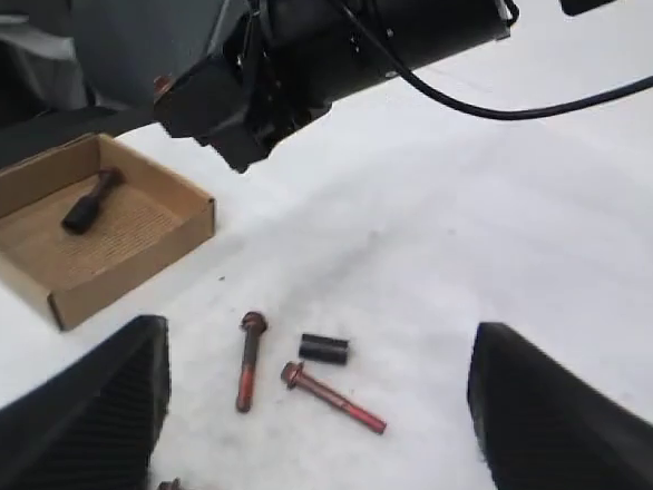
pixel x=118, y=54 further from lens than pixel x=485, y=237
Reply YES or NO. YES
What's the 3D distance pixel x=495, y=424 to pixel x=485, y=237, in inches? 16.6
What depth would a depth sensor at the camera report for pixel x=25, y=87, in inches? 70.9
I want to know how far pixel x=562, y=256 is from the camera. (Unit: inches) 19.8
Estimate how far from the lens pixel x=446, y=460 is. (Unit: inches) 13.7
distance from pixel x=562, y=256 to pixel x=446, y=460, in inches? 9.5
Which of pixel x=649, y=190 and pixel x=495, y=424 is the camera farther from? pixel x=649, y=190
